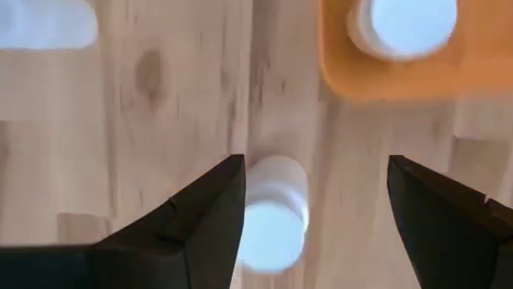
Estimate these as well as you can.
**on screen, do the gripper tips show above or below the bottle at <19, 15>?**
Below.

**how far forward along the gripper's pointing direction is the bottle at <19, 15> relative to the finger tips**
74 millimetres.

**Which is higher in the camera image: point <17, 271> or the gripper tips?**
The gripper tips.

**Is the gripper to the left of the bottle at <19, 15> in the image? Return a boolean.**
False

